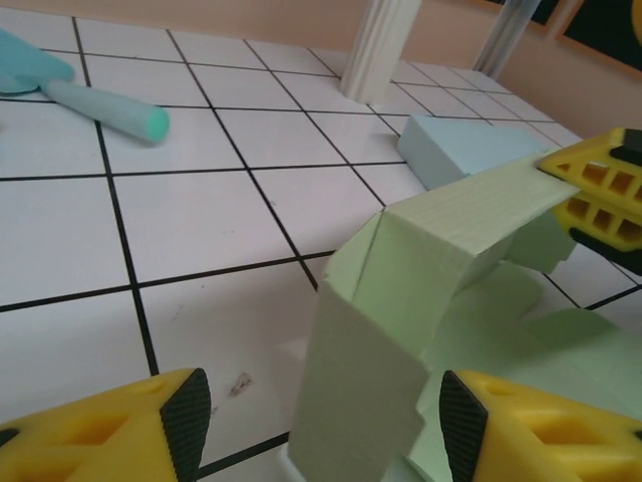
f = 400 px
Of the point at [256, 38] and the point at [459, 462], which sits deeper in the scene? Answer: The point at [256, 38].
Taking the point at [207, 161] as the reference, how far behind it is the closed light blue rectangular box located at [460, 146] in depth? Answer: 5.5cm.
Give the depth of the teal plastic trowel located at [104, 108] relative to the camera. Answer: 28.8cm.
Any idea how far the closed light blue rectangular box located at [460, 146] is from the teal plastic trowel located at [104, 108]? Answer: 29.7cm.
